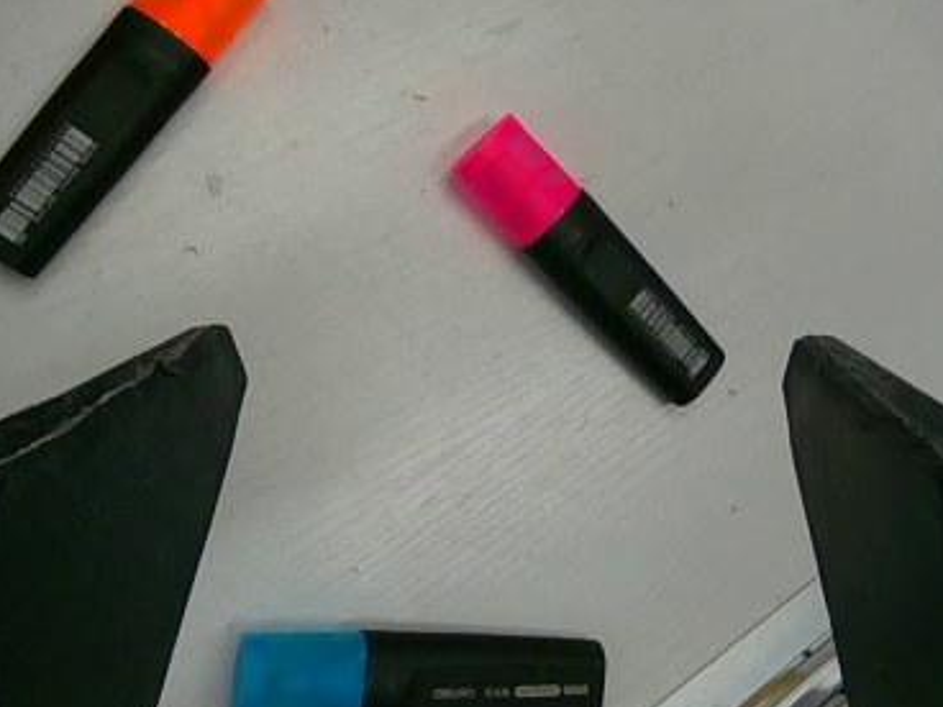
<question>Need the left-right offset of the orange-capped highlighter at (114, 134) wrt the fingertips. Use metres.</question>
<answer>Left by 0.107 metres</answer>
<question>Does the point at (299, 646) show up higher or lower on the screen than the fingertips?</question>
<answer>Lower</answer>
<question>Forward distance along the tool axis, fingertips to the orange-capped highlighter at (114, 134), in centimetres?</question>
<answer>10.4 centimetres</answer>
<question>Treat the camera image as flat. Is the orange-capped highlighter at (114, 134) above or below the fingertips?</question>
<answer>Above</answer>
